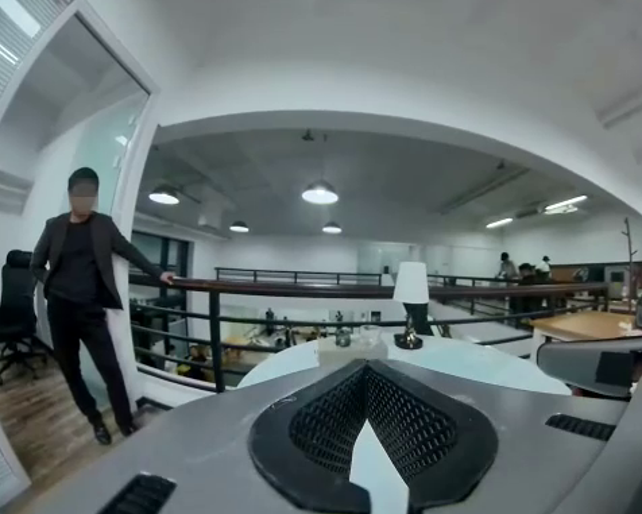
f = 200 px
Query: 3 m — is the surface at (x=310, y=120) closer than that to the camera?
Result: Yes.
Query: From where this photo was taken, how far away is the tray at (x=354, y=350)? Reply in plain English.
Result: Somewhere near 0.63 m.
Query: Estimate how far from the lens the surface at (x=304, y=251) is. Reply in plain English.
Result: About 6.28 m.
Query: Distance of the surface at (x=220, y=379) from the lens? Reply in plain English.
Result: Roughly 1.22 m from the viewpoint.
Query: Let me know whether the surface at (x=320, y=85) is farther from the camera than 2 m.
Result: No.
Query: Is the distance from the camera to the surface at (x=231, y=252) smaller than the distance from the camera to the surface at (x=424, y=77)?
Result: No.
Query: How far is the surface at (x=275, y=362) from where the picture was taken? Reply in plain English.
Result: Looks like 0.67 m.
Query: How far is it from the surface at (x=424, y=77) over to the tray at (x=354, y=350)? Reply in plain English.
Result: I'd say 1.95 m.
